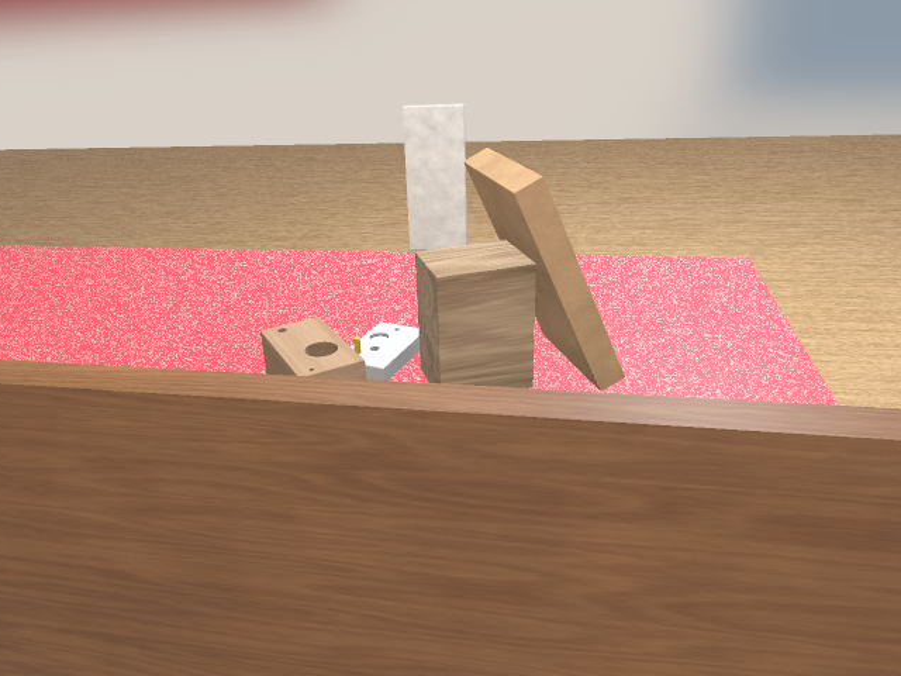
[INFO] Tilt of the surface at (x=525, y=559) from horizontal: 90 degrees
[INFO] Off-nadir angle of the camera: 64 degrees
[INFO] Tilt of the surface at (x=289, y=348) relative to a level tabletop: 0 degrees
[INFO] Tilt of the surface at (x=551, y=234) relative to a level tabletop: 90 degrees
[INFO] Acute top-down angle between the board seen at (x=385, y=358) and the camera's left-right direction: 66 degrees
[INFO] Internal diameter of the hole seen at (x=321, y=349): 33 millimetres
